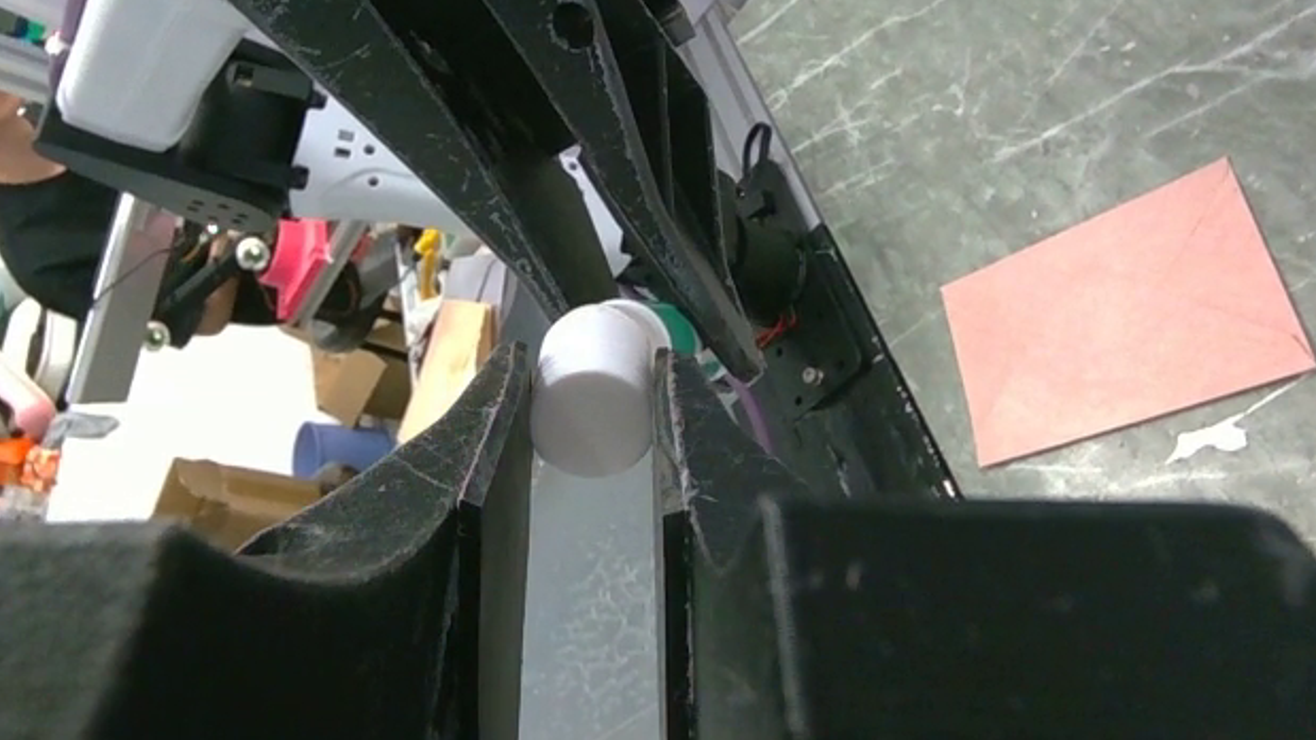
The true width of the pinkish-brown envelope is 10.7 cm.
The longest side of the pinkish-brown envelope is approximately 16.2 cm.
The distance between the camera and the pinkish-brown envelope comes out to 45.2 cm.
